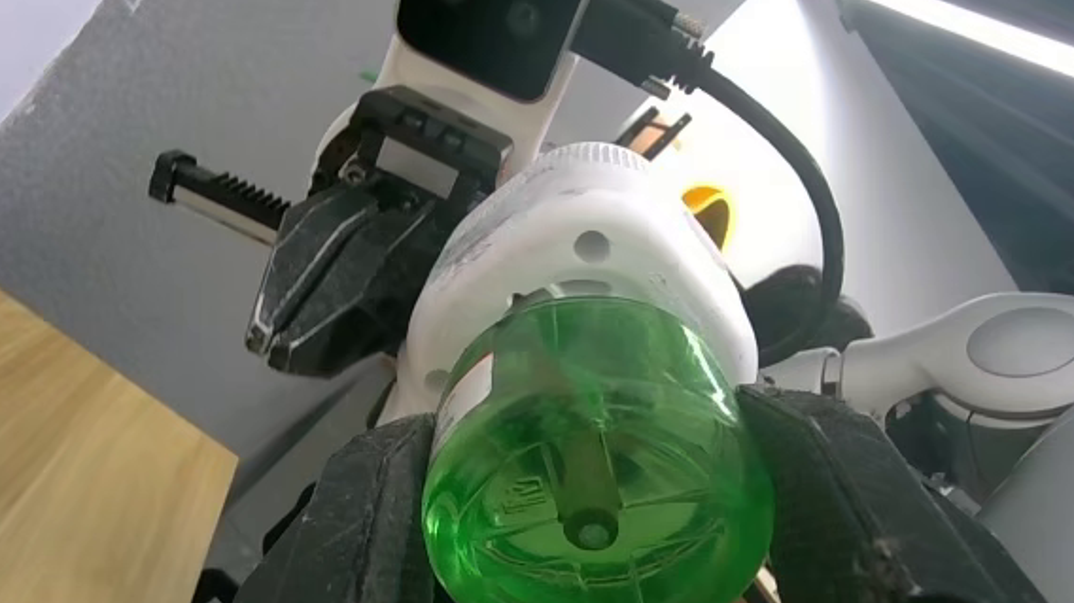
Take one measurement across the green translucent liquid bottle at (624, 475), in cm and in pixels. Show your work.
Physical size ≈ 4.1 cm
Edges: (428, 475), (764, 475)
Size in pixels = 764 - 428 = 336 px
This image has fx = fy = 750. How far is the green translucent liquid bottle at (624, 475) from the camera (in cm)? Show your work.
Depth = focal length · physical size / size in pixels = 750 · 4.1 / 336 = 9.2 cm
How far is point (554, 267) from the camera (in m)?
0.123
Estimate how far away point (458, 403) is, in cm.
9.6
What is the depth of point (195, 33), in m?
0.580
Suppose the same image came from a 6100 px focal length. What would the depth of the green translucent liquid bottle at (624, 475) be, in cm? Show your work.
Depth = focal length · physical size / size in pixels = 6100 · 4.1 / 336 = 74.4 cm
